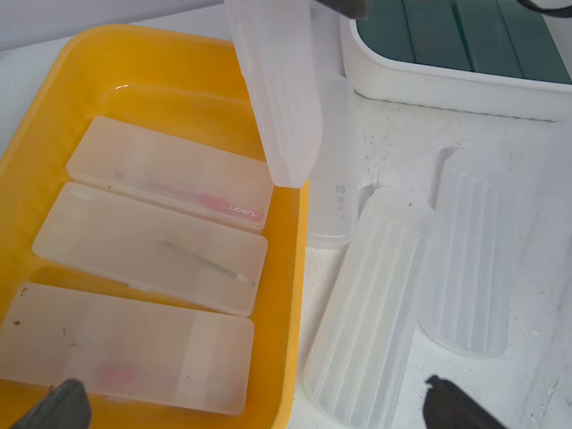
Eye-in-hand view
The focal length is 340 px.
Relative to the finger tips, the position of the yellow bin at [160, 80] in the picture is higher.
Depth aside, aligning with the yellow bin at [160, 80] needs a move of 5 inches left and 1 inch up.
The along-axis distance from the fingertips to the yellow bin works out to 14 inches.
